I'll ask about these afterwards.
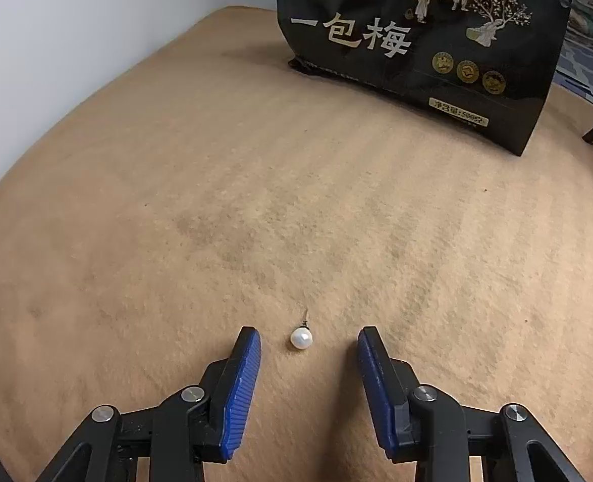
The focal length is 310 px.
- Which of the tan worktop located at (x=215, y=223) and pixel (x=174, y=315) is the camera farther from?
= tan worktop located at (x=215, y=223)
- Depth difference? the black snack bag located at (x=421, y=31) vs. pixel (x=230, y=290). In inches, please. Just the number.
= 1.1
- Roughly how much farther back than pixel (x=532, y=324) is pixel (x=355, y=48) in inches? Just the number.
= 4.0
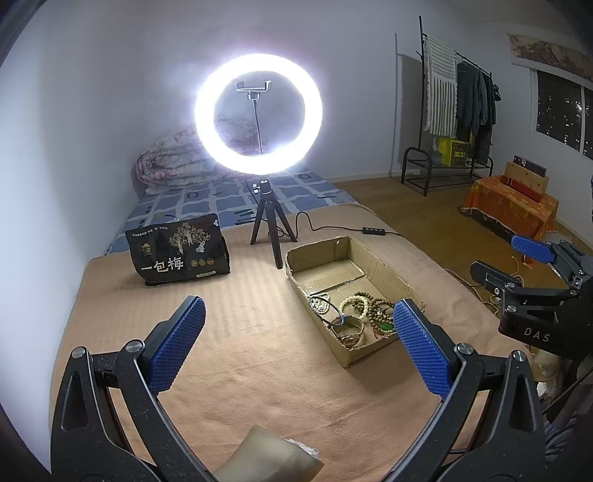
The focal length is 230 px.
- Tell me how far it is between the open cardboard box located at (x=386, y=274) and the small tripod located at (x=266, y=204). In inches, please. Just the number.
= 11.9
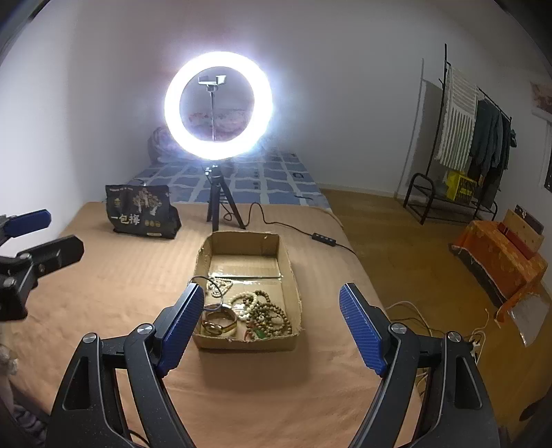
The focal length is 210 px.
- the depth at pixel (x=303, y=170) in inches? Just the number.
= 48.8
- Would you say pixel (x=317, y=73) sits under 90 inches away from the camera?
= Yes.
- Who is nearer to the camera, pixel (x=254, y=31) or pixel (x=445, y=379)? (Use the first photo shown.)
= pixel (x=445, y=379)
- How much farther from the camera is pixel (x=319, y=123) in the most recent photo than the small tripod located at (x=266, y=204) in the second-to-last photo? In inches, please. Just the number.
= 40.8
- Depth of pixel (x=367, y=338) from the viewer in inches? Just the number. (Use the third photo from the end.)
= 4.2
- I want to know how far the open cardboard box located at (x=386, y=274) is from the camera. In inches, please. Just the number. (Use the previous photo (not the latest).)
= 16.9
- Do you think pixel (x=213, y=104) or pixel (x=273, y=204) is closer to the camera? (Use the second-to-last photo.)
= pixel (x=213, y=104)
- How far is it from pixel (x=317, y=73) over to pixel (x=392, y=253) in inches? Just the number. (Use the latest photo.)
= 56.2
